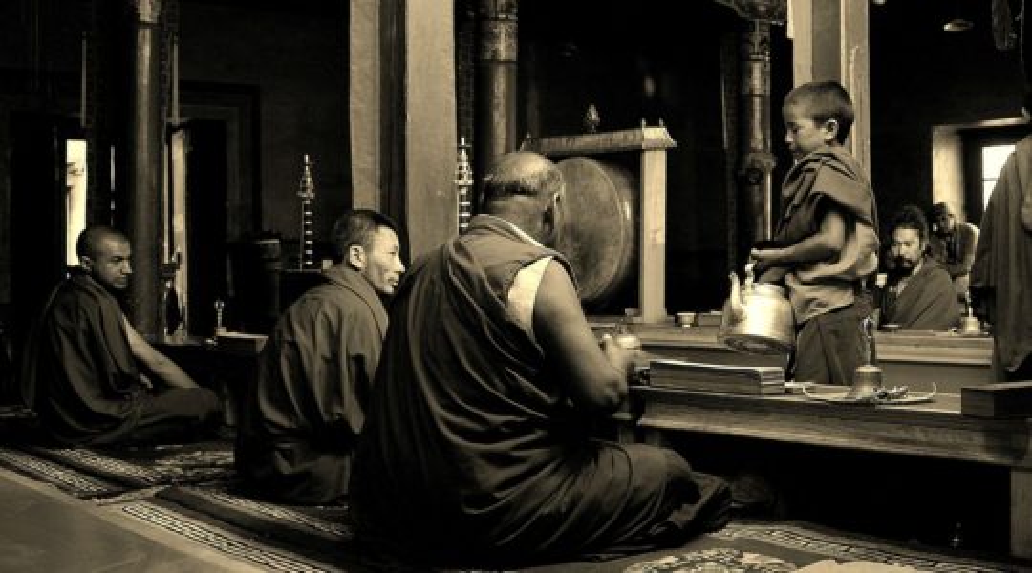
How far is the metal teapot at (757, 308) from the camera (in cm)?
405.1
